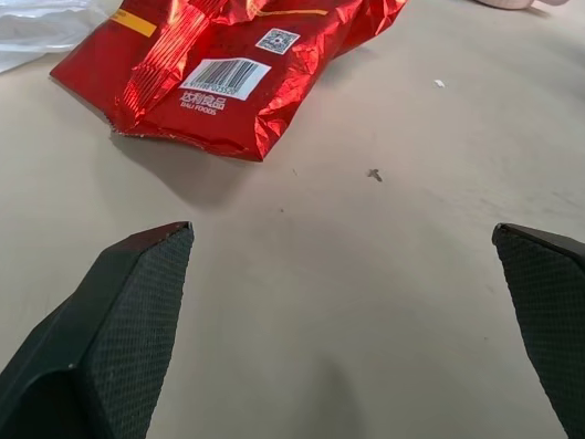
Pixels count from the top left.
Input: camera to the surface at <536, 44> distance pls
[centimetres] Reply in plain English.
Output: Maybe 31.1cm.
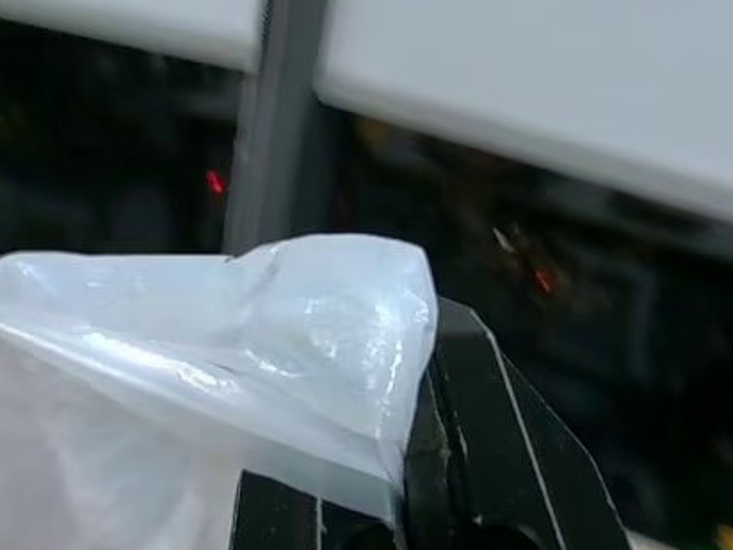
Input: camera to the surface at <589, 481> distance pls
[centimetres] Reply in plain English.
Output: Maybe 6.6cm.
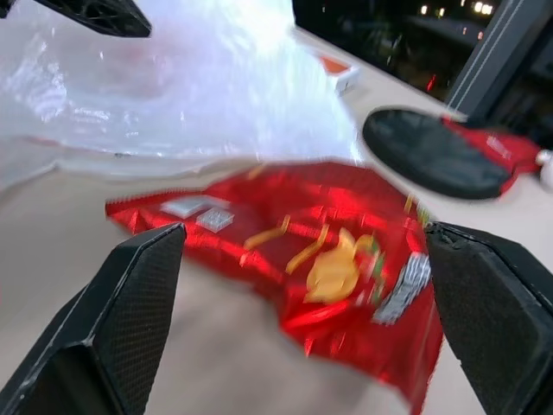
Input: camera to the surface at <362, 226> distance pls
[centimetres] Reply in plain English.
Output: Maybe 18.6cm.
